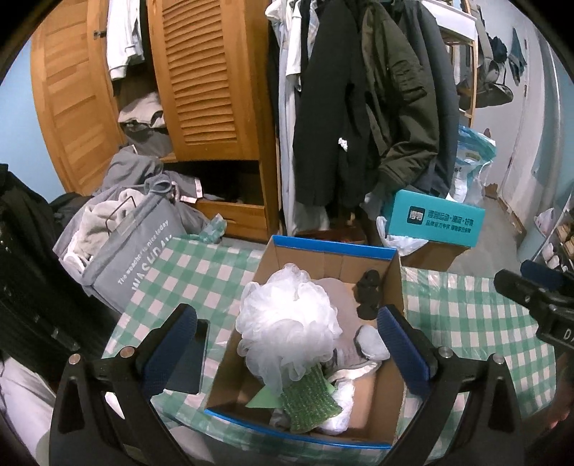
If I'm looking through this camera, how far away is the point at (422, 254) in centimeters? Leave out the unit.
62.3
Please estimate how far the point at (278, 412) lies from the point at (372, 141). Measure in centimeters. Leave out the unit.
67.4
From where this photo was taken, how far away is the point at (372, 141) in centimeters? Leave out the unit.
56.4
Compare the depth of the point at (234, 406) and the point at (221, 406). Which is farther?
point at (234, 406)
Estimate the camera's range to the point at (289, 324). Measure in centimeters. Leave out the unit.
23.1
